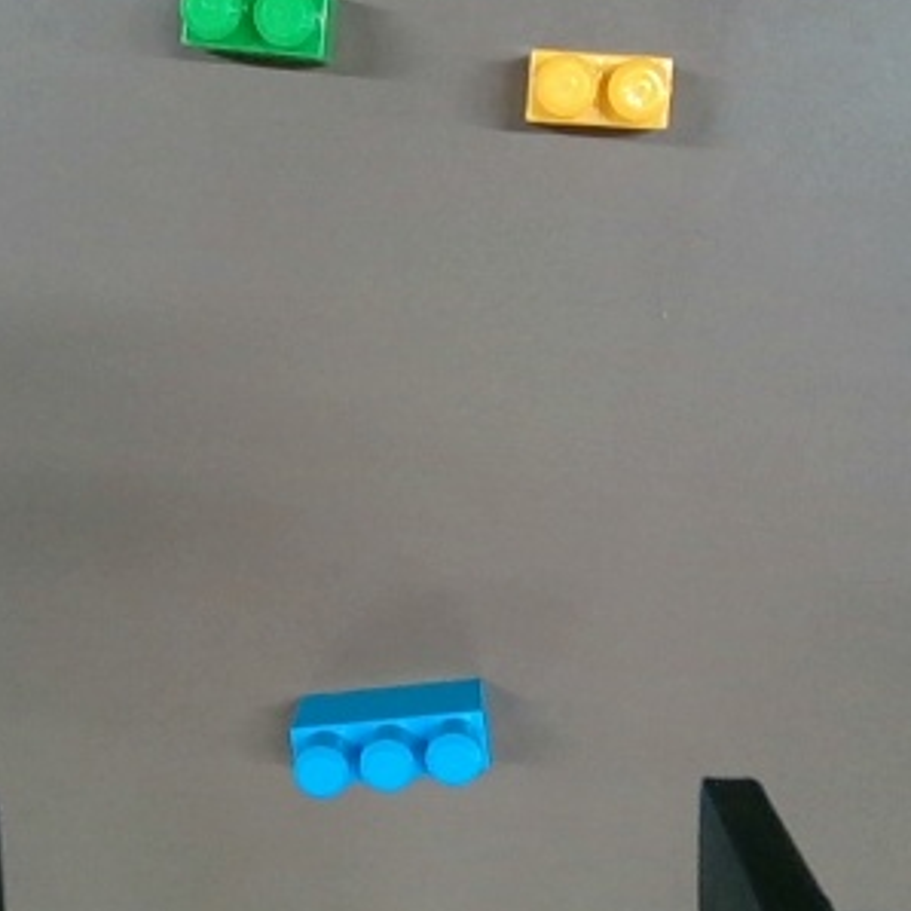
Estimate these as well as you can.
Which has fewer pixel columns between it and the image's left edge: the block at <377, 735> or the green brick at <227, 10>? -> The green brick.
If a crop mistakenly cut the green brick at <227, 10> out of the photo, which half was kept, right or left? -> Right.
